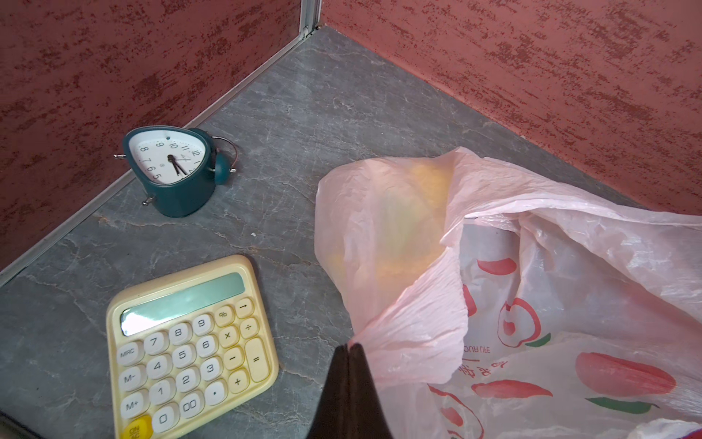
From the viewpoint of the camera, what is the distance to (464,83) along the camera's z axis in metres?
0.559

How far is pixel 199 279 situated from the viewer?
0.811 feet

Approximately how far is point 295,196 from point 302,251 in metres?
0.077

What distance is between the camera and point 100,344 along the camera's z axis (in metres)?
0.226

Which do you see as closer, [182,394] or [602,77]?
[182,394]

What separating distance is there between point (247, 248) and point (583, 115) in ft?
2.236

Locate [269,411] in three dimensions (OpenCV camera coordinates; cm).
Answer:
(-7.5, 17.2, 23.4)

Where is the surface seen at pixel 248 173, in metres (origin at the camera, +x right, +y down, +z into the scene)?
(-0.139, -0.058, 0.344)

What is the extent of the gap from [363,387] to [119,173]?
433mm

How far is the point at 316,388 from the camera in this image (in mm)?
252

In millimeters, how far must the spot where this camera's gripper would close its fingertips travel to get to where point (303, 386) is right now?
195

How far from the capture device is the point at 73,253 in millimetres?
251

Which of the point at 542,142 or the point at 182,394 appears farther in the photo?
the point at 542,142

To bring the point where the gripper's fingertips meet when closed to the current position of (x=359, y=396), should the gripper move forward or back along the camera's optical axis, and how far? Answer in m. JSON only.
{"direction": "back", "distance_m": 0.025}

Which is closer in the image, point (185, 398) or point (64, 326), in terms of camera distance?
point (185, 398)

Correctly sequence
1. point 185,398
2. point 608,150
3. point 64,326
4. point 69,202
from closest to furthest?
1. point 185,398
2. point 64,326
3. point 69,202
4. point 608,150

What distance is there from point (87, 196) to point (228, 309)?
255 mm

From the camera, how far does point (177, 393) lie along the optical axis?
207 mm

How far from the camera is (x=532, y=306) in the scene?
320 mm

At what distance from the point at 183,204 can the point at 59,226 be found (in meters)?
0.171

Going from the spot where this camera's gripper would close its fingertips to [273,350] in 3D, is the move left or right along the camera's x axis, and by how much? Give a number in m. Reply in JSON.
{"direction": "left", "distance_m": 0.074}

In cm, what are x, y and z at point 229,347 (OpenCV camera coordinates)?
(-11.1, 11.3, 23.1)

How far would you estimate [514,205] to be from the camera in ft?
0.615

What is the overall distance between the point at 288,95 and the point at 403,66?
306mm

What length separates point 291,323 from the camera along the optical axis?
0.273 metres

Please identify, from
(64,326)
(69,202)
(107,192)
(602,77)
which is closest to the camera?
(64,326)

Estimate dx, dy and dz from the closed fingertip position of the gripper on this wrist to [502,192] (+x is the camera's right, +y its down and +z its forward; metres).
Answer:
(0.123, -0.070, 0.101)
